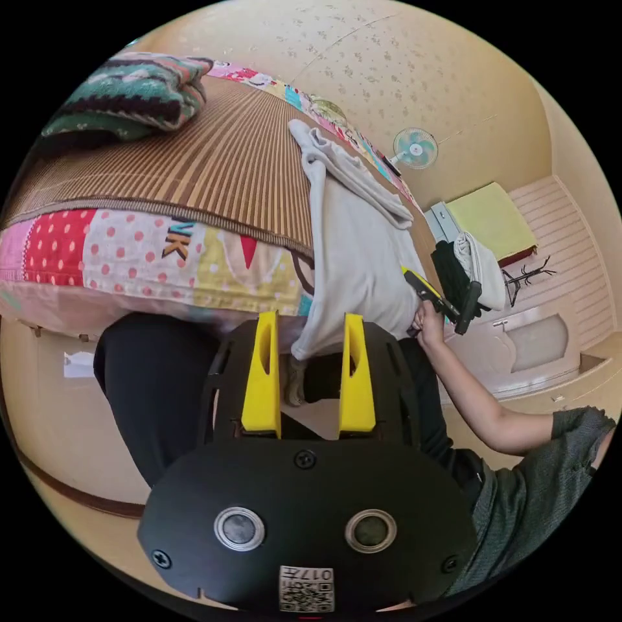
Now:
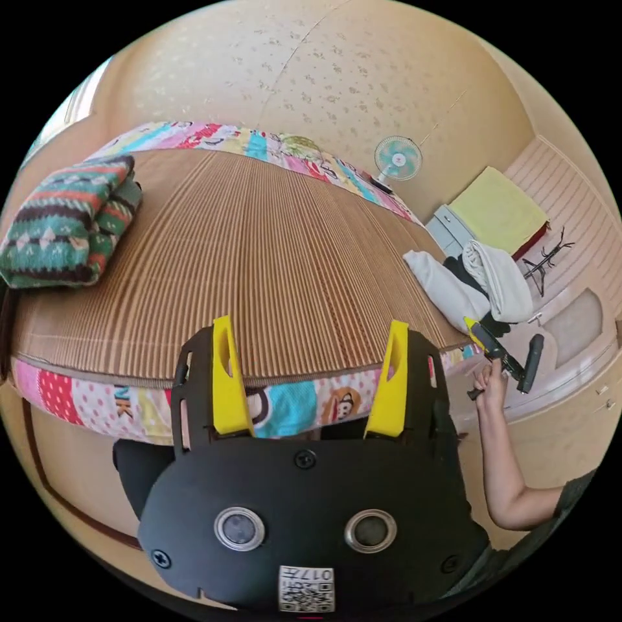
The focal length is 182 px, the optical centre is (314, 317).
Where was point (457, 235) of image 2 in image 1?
[447, 231]
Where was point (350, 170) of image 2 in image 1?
[368, 145]
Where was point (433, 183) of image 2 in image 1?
[438, 180]
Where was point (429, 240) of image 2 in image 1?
[425, 225]
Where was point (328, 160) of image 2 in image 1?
[350, 130]
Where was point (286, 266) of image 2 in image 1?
[331, 190]
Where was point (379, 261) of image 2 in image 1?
hidden
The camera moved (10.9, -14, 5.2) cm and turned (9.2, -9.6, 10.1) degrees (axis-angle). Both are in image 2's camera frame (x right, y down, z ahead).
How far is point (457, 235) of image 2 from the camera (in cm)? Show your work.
Match in image 1: (447, 231)
Lens distortion: too large to triangulate
Estimated depth ~ 169.9 cm
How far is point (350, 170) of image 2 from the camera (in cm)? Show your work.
Match in image 1: (368, 145)
Lens distortion: too large to triangulate
Estimated depth ~ 119.7 cm
